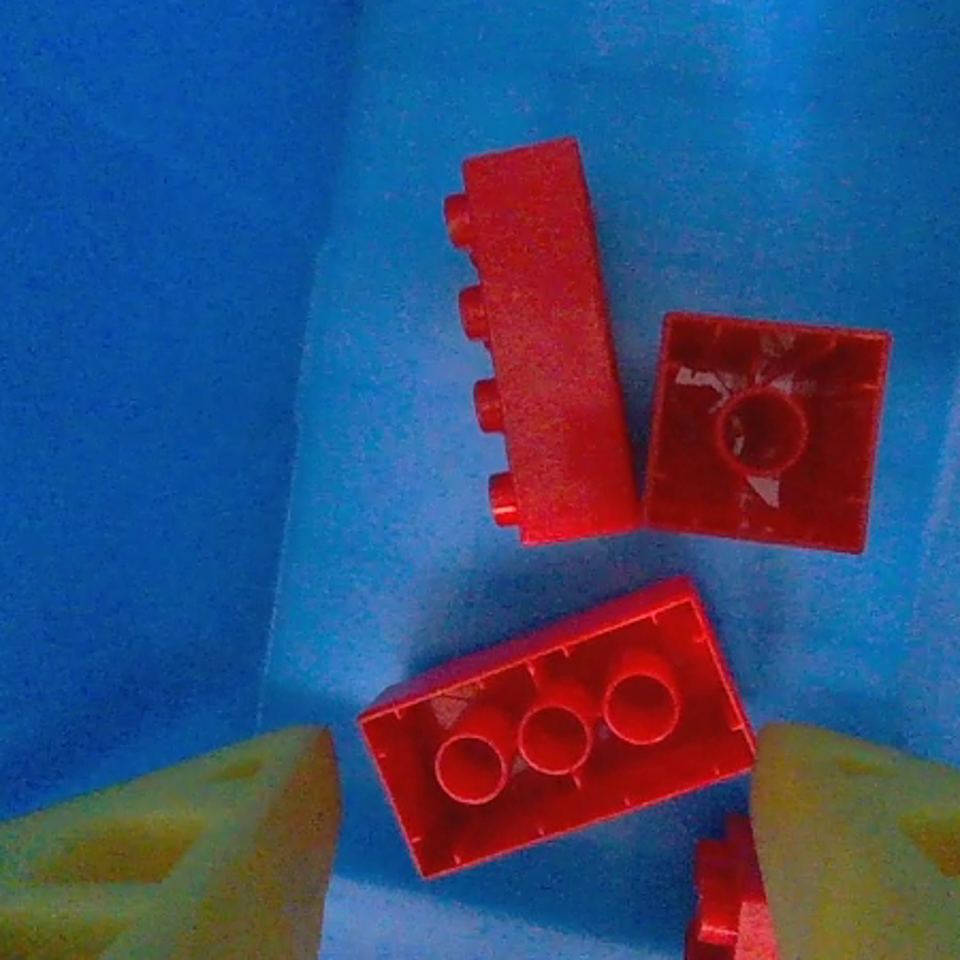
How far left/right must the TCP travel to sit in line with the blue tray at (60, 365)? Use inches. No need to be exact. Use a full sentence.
Taken left-right from the claw, the blue tray at (60, 365) is located 2 inches to the left.
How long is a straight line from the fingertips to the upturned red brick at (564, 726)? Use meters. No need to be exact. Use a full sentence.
From the fingertips, the distance to the upturned red brick at (564, 726) comes to 0.05 meters.
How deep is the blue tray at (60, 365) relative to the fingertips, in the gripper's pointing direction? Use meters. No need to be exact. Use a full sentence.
Ignoring sideways offset, the blue tray at (60, 365) is ahead of the fingertips along the tool axis by 0.03 meters.
